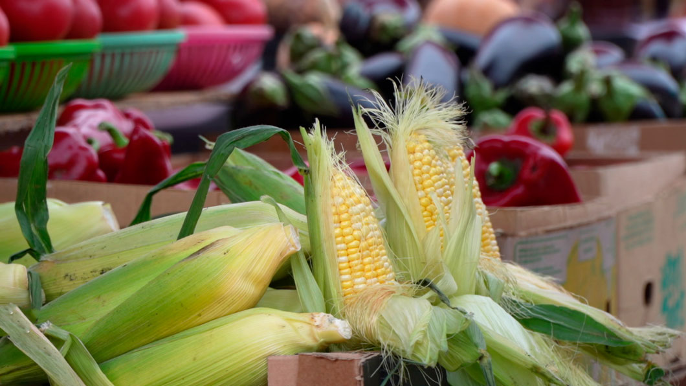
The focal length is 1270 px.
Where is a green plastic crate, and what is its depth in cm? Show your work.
Pixel: (130, 63)
Endpoints: (74, 94), (185, 34)
Apparent size = √((185 - 74)² + (94 - 34)²) = 126 px
True size ≈ 14.6 cm
Distance = focal length × true size / apparent size = 1270 × 14.6 / 126 = 147.2 cm
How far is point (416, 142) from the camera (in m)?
0.939
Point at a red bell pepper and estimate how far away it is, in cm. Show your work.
Pixel: (521, 172)
Endpoints: (467, 155), (578, 192)
Apparent size = √((578 - 467)² + (192 - 155)²) = 117 px
True size ≈ 11.4 cm
Distance = focal length × true size / apparent size = 1270 × 11.4 / 117 = 123.7 cm
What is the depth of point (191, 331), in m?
0.867
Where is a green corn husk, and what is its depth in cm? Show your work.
Pixel: (145, 241)
Endpoints: (32, 270), (303, 216)
Apparent size = √((303 - 32)² + (270 - 216)²) = 276 px
True size ≈ 20.2 cm
Distance = focal length × true size / apparent size = 1270 × 20.2 / 276 = 92.9 cm
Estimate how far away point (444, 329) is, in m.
0.854
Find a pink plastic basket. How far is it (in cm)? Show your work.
Pixel: (215, 56)
Endpoints: (155, 87), (272, 30)
Apparent size = √((272 - 155)² + (87 - 30)²) = 130 px
True size ≈ 17.1 cm
Distance = focal length × true size / apparent size = 1270 × 17.1 / 130 = 167.1 cm
